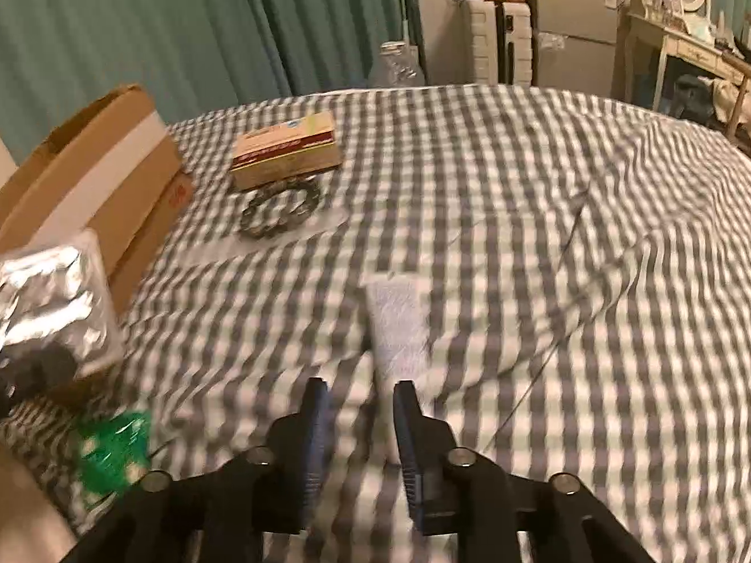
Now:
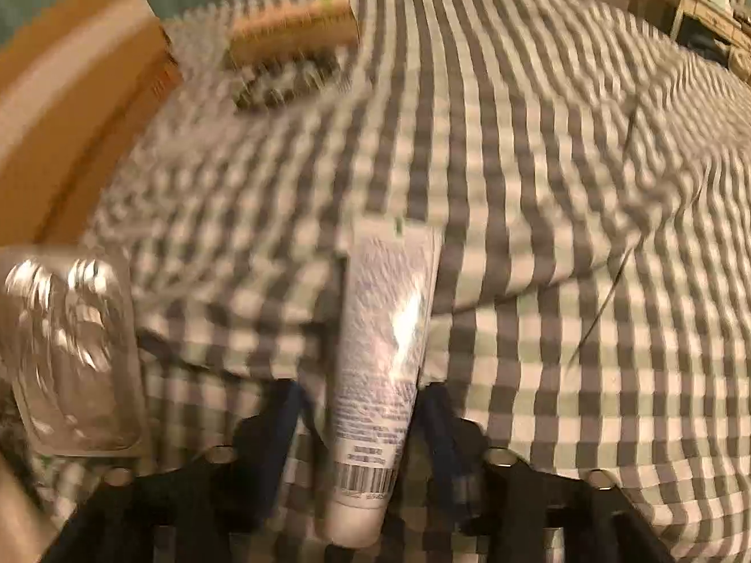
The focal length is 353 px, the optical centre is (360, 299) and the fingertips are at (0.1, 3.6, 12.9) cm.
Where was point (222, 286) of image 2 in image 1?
[230, 384]
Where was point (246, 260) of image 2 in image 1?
[248, 368]
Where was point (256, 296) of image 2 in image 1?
[255, 391]
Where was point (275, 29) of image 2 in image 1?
[270, 152]
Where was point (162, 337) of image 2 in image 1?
[186, 419]
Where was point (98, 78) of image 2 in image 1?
[123, 199]
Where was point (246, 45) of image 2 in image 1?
[246, 166]
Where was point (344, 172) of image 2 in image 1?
[320, 300]
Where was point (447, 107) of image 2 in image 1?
[406, 235]
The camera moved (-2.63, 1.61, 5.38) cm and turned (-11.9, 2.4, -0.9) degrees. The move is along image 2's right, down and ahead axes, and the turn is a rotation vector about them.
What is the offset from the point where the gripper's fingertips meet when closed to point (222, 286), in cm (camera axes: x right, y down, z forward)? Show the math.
Same point in image 1: (230, 384)
Lens distortion: too large to triangulate
Depth: about 14.2 cm
Right of the camera: about -5.9 cm
Down from the camera: about -0.5 cm
Offset = (right, down, depth) - fingertips = (-5.9, -0.5, 14.2) - (0.1, 3.6, 12.9) = (-6.0, -4.1, 1.3) cm
Would the fingertips close on that exact spot? no
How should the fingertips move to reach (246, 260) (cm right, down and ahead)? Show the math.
Same point in image 1: (248, 368)
Lens distortion: too large to triangulate
Depth: about 15.2 cm
Right of the camera: about -5.1 cm
Down from the camera: about -1.7 cm
Offset = (right, down, depth) - fingertips = (-5.1, -1.7, 15.2) - (0.1, 3.6, 12.9) = (-5.2, -5.3, 2.3) cm
Would the fingertips close on that exact spot? no
